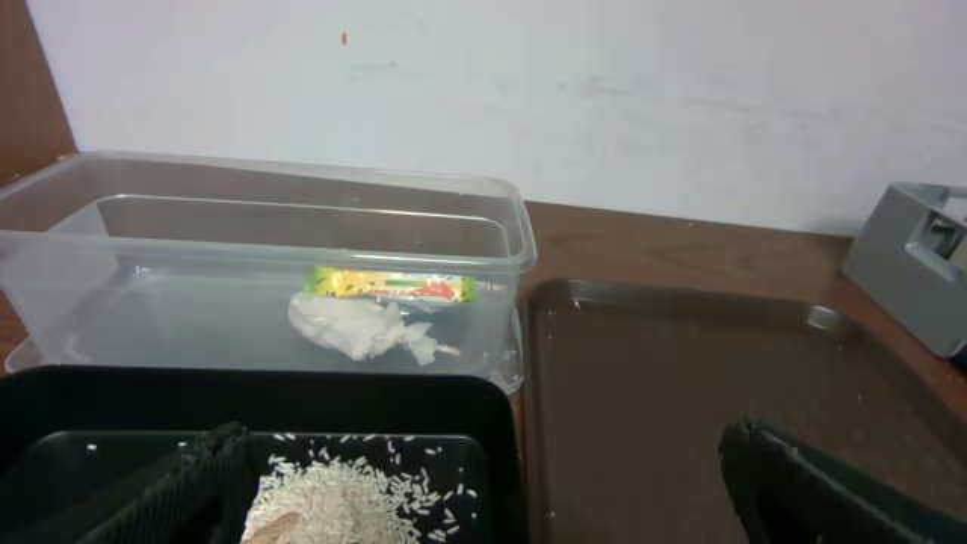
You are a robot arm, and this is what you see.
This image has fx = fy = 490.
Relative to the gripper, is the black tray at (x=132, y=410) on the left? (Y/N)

Y

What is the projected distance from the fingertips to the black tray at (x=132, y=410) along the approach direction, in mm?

~139 mm

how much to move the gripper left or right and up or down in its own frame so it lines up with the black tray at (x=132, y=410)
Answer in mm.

198 mm left, then 116 mm down

